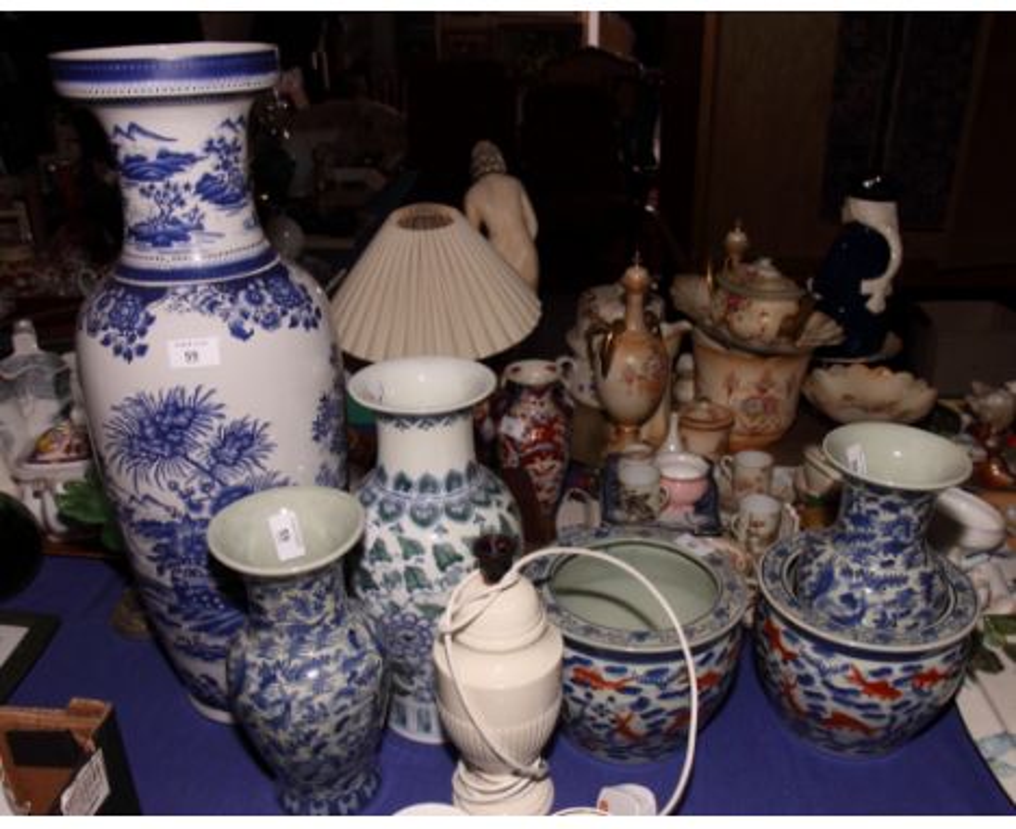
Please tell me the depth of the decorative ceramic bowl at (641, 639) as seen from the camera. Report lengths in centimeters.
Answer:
It's 122.8 centimeters away.
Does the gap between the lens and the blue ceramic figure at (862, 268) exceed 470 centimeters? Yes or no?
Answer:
No.
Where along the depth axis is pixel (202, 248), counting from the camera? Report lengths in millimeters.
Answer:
Its depth is about 1235 millimeters.
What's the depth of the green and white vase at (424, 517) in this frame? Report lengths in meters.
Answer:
Maybe 1.263 meters.
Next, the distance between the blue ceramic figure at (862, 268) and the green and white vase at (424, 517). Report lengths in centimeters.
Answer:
Close to 88.4 centimeters.
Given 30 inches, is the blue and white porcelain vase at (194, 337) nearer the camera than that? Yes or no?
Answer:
No.
